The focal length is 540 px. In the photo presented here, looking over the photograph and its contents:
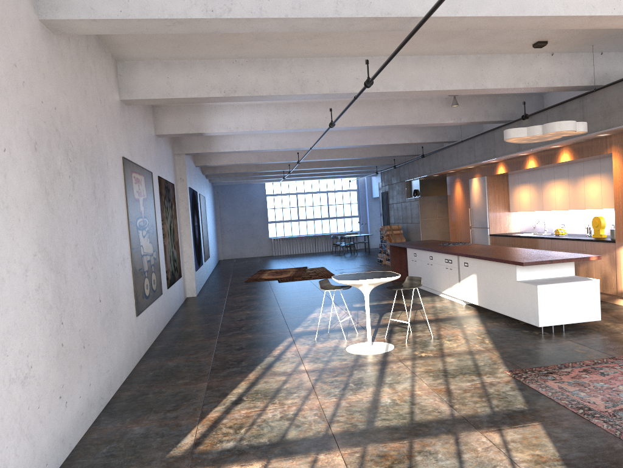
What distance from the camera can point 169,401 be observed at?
5.41m

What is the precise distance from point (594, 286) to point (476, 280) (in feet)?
6.69

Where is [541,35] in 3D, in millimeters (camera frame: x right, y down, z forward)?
(2772, -2824, 7230)

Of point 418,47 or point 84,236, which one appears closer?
point 84,236

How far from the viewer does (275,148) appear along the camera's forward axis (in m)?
13.3

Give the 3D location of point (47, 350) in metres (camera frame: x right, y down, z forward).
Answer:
(-2.12, 0.77, 3.97)

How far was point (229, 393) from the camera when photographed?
18.1 ft

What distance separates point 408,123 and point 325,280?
4.48 meters

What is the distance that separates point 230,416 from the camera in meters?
4.87

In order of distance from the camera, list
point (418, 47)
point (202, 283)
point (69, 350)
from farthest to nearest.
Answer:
point (202, 283)
point (418, 47)
point (69, 350)

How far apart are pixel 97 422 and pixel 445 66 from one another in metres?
6.41

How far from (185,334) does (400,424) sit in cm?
514

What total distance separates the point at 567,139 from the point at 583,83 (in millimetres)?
940

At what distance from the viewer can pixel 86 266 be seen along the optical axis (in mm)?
5094

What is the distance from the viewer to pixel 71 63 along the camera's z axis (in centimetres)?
512

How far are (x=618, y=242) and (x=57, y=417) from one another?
806cm

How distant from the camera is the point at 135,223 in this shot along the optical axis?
753cm

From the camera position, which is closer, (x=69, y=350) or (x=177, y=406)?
(x=69, y=350)

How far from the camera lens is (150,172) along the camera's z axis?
359 inches

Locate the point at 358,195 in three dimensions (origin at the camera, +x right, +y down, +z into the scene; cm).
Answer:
(119, -254, 2712)

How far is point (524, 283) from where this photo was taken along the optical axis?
736 centimetres

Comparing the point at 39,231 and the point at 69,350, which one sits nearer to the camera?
the point at 39,231

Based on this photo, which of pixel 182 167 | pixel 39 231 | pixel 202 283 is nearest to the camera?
pixel 39 231
